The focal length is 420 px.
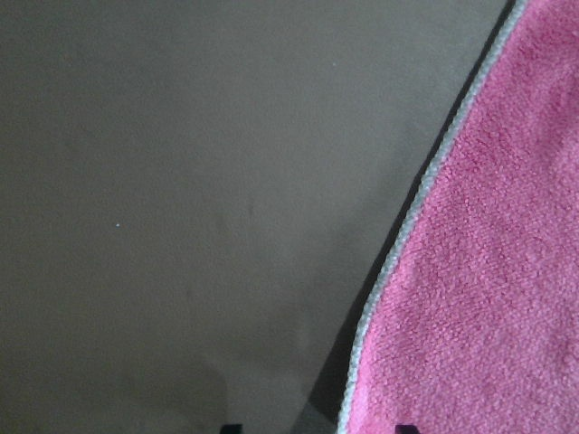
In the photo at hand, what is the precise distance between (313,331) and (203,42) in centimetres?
12.5

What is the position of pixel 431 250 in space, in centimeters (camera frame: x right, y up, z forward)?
(6.0, -1.3, 17.9)

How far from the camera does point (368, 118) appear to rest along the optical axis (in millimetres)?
179

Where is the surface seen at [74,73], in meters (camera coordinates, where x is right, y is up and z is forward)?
(-0.082, 0.056, 0.160)

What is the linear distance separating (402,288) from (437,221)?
3.3 cm

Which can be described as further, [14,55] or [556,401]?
[556,401]

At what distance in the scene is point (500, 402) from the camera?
0.592ft

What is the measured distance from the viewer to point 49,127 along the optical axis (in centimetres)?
15.8

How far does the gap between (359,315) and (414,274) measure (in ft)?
0.10

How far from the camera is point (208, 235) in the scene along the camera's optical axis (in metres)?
0.17

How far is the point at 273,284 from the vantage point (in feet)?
0.56

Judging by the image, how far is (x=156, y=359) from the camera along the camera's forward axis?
161 millimetres

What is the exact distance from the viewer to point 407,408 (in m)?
0.17

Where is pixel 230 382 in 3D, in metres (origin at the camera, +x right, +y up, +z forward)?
(-0.023, -0.064, 0.165)

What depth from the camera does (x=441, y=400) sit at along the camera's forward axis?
17.7cm

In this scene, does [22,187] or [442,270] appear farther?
[442,270]

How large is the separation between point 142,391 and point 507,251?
0.16 meters

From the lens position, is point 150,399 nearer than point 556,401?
Yes

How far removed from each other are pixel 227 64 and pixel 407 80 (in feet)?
0.25

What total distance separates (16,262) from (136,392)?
6.5cm

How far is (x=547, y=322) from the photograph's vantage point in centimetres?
18.5
